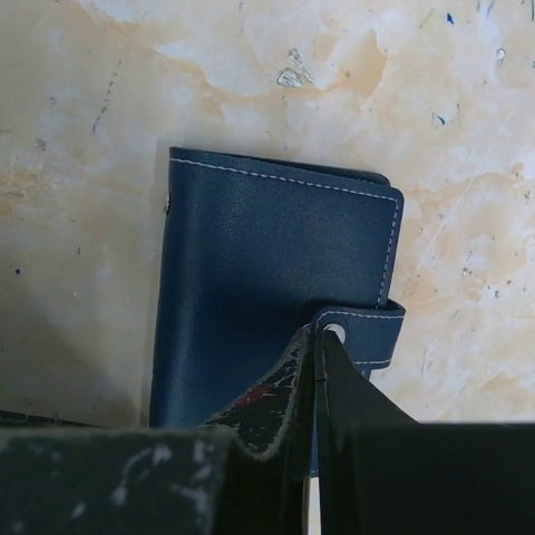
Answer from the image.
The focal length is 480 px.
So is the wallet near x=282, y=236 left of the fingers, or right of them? left
